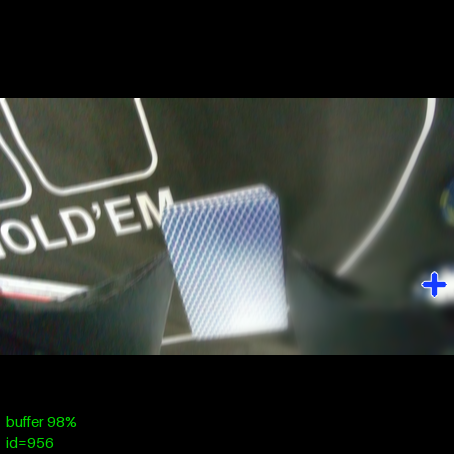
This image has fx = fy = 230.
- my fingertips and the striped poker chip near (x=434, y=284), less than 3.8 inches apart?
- no
